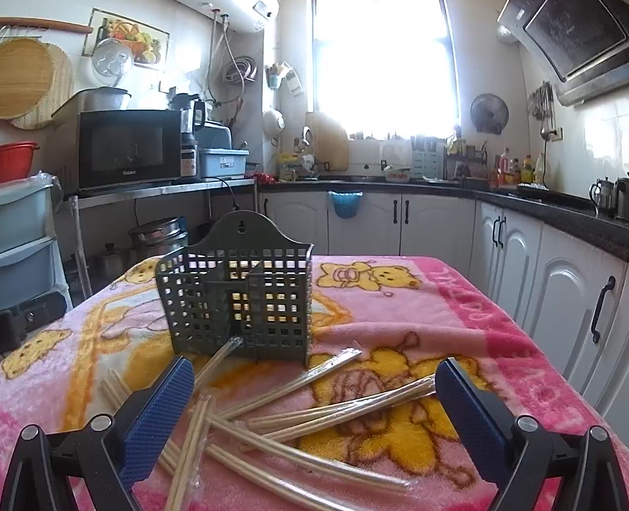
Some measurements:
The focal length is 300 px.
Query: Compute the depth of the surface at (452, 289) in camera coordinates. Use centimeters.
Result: 50.0 cm
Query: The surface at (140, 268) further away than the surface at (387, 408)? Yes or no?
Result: Yes
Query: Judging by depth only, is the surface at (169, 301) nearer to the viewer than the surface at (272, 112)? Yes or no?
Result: Yes
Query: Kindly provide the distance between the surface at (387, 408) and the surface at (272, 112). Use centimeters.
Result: 210.1 cm
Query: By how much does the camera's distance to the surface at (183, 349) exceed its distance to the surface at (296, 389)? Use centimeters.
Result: 5.5 cm
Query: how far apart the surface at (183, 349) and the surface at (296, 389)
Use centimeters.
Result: 15.6 cm
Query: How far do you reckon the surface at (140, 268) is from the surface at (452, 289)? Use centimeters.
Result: 72.7 cm
